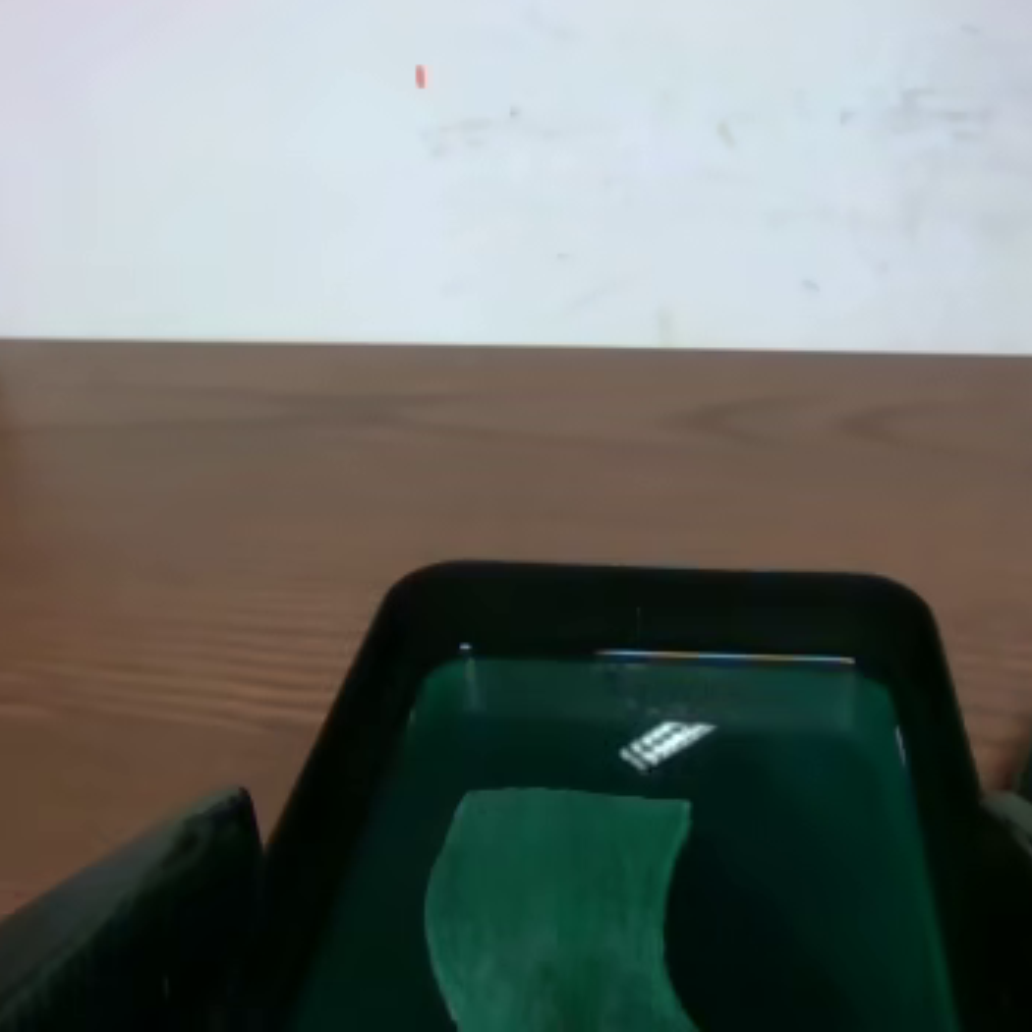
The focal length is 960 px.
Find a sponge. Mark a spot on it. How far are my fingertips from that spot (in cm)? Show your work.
Where the fingertips would meet: pixel (601, 841), depth ~ 9.5 cm
Sponge: pixel (561, 900), depth ~ 24.1 cm
Forward = object depth - fingertip depth = 24.1 - 9.5 = 14.6 cm
Right of the fingertips ~ -1.2 cm
Down from the fingertips ~ 6.7 cm
Distance = sqrt(forward**2 + right**2 + down**2) = sqrt(14.6**2 + (-1.2)**2 + 6.7**2) = 16.1 cm
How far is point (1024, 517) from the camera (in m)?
0.44
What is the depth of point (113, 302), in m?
0.64
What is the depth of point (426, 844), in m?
0.29
